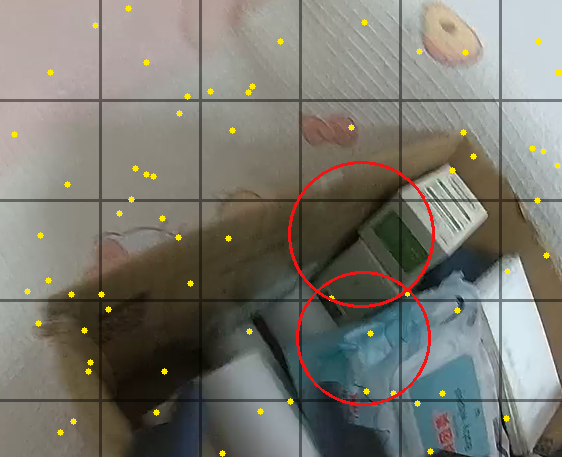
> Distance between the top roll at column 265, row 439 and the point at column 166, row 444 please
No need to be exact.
approximately 0.10 m
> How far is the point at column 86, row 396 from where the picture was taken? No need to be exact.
approximately 0.10 m
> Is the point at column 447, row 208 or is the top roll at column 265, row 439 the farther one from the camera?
the point at column 447, row 208
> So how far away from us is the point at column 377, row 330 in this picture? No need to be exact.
approximately 0.20 m
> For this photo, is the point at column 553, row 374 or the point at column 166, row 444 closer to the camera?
the point at column 166, row 444
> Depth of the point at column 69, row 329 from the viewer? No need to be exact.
approximately 0.11 m
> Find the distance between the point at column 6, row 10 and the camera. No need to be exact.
approximately 0.25 m
